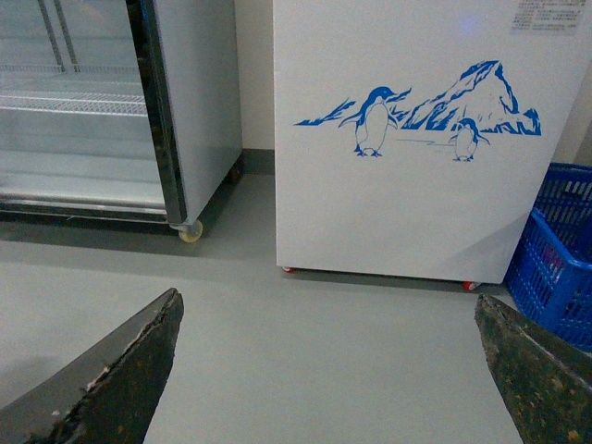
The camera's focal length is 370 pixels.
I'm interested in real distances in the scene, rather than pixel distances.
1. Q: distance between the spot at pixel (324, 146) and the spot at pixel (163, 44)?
About 34.7 centimeters.
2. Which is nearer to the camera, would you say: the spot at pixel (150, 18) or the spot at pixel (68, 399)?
The spot at pixel (68, 399).
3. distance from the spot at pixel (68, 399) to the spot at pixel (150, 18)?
About 72.6 centimeters.
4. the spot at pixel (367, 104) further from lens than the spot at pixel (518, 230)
No.
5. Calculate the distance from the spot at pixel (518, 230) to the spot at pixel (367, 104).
About 41.1 centimeters.
